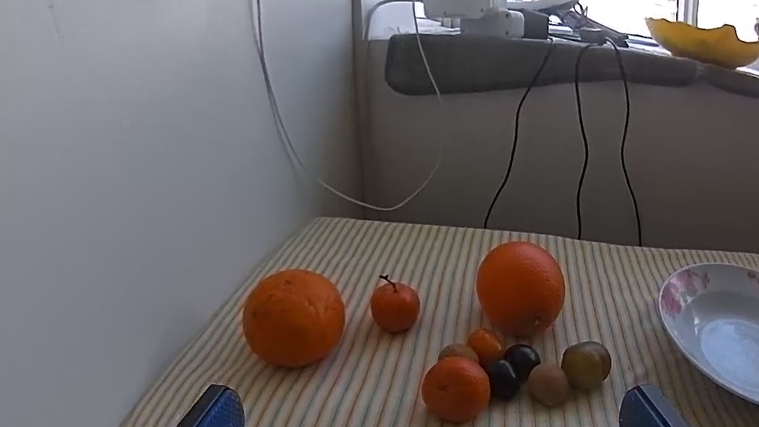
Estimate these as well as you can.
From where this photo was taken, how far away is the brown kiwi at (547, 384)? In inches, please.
Close to 10.5 in.
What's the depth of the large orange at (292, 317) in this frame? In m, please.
Its depth is about 0.281 m.
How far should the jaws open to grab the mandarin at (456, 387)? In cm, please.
I'd estimate 4.0 cm.
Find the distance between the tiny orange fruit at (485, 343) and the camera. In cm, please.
Its depth is about 30.0 cm.
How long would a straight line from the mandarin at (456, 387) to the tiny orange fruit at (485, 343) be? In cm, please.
Straight line: 5.8 cm.
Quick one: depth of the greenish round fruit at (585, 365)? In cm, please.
About 27.0 cm.
